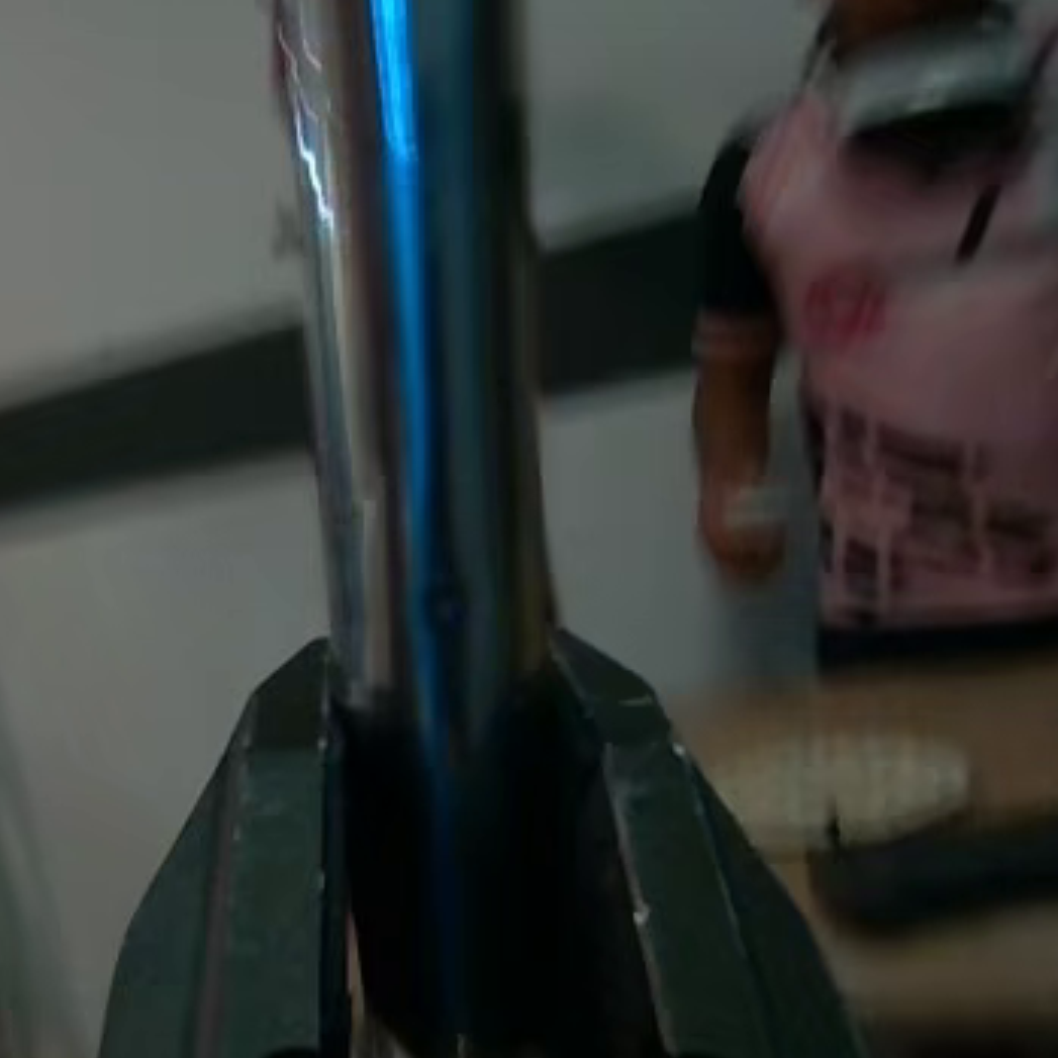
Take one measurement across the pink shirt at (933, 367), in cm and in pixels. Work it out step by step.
Actual span ≈ 39.8 cm
Opposite edges: (876, 159), (1004, 620)
Span in pixels = √((1004 - 876)² + (620 - 159)²) = 478 px
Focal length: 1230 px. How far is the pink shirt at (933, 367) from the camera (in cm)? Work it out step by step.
Distance from the camera = focal length × actual span / span in pixels = 1230 × 39.8 / 478 = 102.4 cm
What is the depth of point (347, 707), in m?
0.087
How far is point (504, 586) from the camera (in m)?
0.085
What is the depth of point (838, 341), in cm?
105.8
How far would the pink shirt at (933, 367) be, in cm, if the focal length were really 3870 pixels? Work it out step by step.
Distance from the camera = focal length × actual span / span in pixels = 3870 × 39.8 / 478 = 322.2 cm
